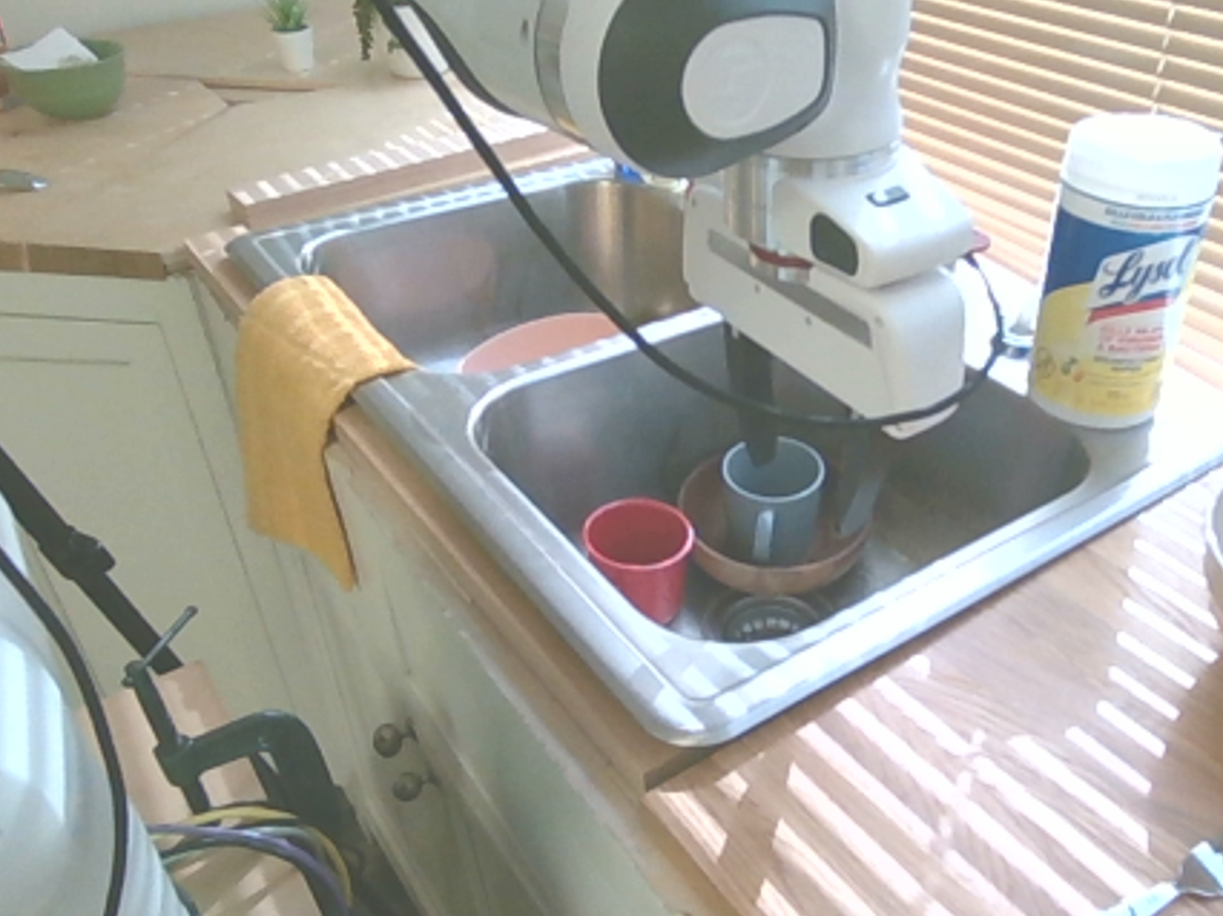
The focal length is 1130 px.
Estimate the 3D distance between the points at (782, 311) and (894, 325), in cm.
9.8
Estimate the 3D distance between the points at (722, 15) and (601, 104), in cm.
5.6
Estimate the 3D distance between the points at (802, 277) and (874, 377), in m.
0.067
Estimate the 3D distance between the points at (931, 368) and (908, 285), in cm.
4.0
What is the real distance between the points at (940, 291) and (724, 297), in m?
0.155
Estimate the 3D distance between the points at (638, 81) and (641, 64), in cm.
0.6
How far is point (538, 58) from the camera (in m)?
0.455
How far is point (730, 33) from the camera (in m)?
0.422
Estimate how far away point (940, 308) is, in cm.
51.8
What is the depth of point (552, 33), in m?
0.442
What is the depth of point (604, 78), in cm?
42.4
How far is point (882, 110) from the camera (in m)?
0.511
